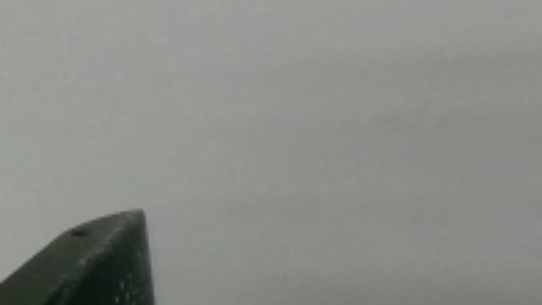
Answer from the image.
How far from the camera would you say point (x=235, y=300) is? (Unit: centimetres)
About 12.9cm.
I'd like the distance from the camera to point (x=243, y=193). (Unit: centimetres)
14.2cm from the camera.
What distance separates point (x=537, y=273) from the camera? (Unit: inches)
The depth is 4.4in.
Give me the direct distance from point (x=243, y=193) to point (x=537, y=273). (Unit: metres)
Looks like 0.068m.
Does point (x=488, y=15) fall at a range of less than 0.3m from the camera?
Yes
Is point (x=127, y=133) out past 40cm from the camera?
No
